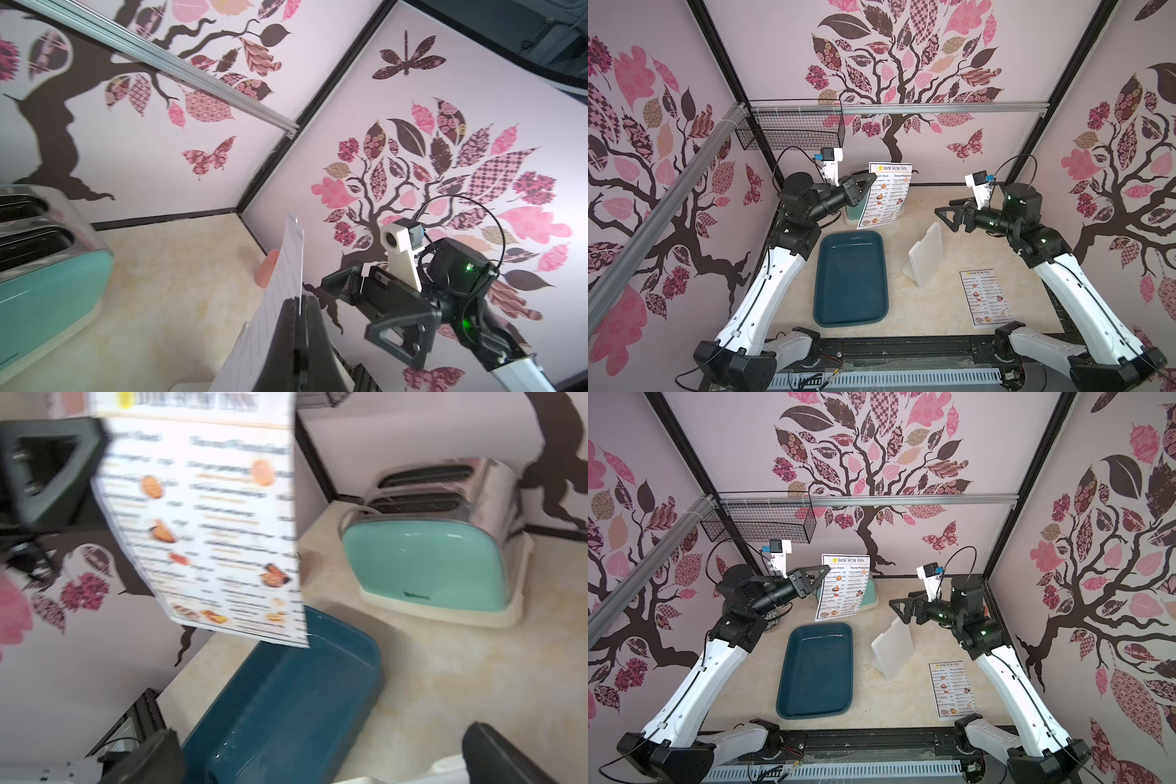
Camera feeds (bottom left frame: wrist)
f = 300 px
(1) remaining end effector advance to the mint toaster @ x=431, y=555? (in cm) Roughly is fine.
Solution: About 33 centimeters
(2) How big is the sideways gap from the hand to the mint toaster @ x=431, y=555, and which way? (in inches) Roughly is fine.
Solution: 6 inches right
